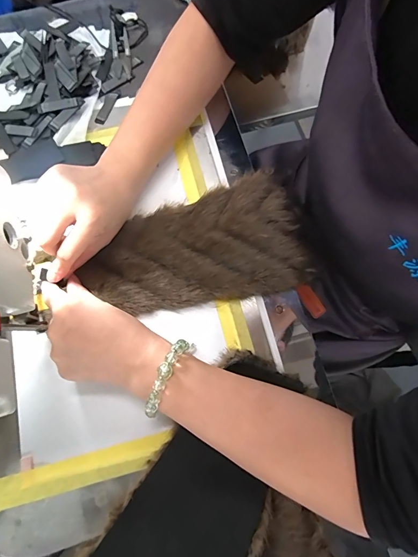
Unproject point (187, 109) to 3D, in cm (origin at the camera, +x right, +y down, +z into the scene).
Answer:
(-2.3, -17.9, 34.2)

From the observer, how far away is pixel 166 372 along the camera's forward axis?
25.5cm

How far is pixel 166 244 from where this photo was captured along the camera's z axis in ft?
1.088

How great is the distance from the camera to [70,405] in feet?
0.982

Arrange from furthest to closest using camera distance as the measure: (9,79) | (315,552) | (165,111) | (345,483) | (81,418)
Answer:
(9,79)
(165,111)
(81,418)
(315,552)
(345,483)

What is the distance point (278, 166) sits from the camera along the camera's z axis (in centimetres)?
56.5

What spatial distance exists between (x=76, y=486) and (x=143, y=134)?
32.8 centimetres

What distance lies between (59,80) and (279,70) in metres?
0.384

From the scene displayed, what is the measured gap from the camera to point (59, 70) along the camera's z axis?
375 millimetres

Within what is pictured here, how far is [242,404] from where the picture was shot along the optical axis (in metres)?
0.250

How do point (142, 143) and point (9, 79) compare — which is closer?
point (142, 143)

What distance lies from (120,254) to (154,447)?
17.8 centimetres

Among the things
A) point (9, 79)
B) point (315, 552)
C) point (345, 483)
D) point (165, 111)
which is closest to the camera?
point (345, 483)

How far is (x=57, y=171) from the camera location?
27.6 centimetres

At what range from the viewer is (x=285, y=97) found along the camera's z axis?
2.435 feet

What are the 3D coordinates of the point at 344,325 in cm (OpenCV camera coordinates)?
(18.9, 6.6, 46.9)

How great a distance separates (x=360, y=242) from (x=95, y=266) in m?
0.243

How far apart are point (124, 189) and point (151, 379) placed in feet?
0.584

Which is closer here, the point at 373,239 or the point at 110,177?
the point at 373,239

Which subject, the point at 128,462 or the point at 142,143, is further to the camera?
the point at 142,143

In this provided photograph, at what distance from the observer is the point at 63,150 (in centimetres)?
36.2

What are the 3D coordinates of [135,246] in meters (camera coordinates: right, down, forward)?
(-0.074, -0.032, 0.327)

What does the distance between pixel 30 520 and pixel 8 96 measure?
0.459 metres
